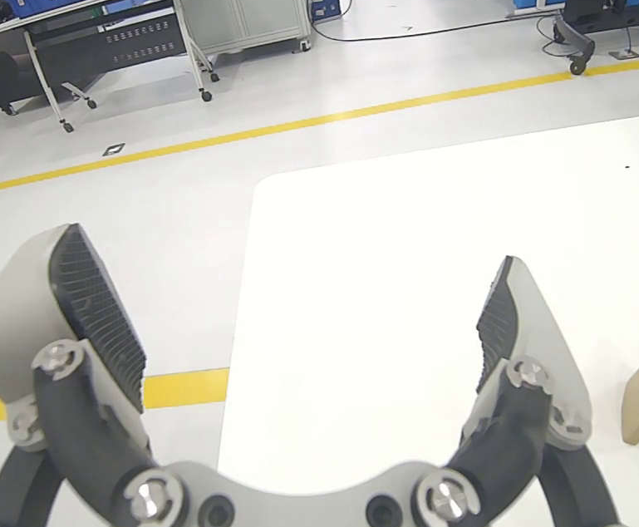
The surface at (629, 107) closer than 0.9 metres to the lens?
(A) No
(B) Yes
A
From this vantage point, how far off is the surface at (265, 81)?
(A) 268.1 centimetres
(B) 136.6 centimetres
A
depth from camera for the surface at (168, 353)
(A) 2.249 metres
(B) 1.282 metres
B
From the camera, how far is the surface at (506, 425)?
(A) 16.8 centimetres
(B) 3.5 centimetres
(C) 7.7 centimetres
C
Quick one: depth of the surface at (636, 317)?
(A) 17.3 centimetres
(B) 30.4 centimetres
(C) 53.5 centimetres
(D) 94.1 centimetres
B
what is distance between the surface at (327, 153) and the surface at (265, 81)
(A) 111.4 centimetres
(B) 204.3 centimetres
A
